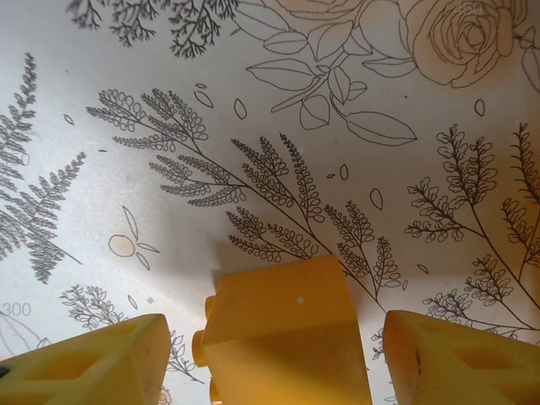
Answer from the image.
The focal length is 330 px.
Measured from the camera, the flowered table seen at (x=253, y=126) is four inches away.
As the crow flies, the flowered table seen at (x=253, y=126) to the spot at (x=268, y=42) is one inch.
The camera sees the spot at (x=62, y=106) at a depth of four inches.
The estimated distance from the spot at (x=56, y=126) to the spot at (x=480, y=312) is six inches.
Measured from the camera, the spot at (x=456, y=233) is four inches away.
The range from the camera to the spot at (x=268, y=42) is three inches.
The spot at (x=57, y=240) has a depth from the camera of four inches.
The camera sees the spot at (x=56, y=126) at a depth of four inches.
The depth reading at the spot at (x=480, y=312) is four inches.
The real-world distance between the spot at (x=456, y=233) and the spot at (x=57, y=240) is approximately five inches.
